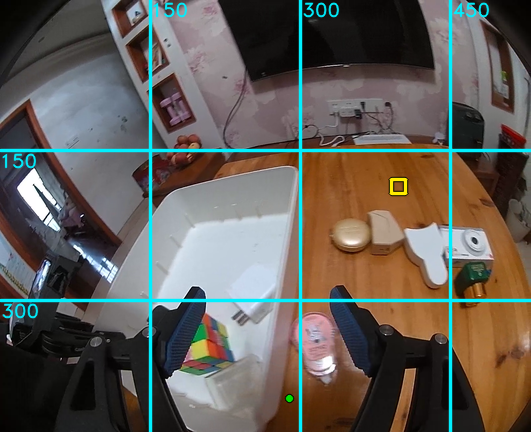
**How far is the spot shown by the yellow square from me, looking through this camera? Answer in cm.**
31.3 cm

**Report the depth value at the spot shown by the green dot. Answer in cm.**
16.1 cm

